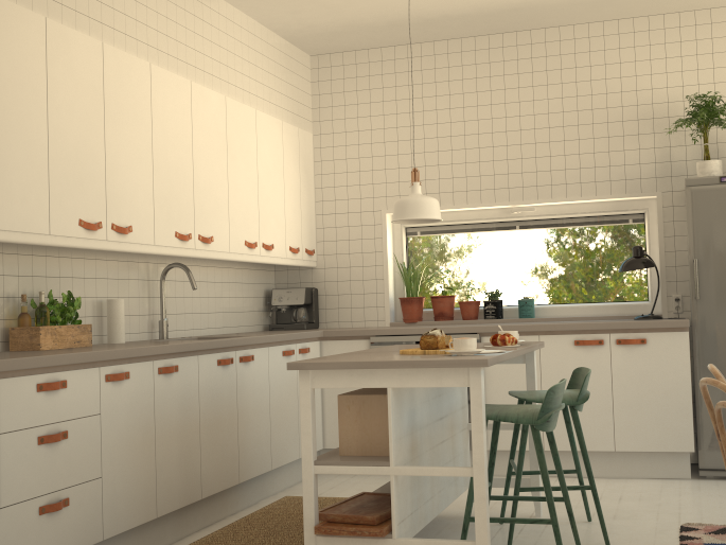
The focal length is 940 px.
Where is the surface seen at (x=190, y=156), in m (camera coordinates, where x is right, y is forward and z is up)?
(-0.92, 5.08, 0.62)

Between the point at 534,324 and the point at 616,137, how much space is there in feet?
4.66

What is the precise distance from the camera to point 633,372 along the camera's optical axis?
5.47 metres

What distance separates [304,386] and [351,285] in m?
3.01

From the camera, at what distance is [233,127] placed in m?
5.58

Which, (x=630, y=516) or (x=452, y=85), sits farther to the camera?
(x=452, y=85)

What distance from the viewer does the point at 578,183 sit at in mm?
6147

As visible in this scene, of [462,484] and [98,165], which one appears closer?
[98,165]

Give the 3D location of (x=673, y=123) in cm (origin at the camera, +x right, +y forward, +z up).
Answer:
(187, 558, 90)

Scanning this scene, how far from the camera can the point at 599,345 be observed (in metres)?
5.54

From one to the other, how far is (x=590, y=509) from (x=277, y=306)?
8.94ft

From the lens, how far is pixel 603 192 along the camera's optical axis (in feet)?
20.0

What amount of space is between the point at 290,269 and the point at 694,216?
284 centimetres

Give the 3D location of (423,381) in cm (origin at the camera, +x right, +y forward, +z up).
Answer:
(23, 352, -41)

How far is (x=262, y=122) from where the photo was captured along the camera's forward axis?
596 centimetres

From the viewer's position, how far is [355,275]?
6.64m

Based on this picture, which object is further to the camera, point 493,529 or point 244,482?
point 244,482

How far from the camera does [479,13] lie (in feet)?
19.4

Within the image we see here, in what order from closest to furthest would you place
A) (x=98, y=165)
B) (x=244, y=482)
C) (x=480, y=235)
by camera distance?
(x=98, y=165)
(x=244, y=482)
(x=480, y=235)

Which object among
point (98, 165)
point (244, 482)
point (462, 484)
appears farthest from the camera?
point (244, 482)

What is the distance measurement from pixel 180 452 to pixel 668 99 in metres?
3.76

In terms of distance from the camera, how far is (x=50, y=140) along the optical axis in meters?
3.98

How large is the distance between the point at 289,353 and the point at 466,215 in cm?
172
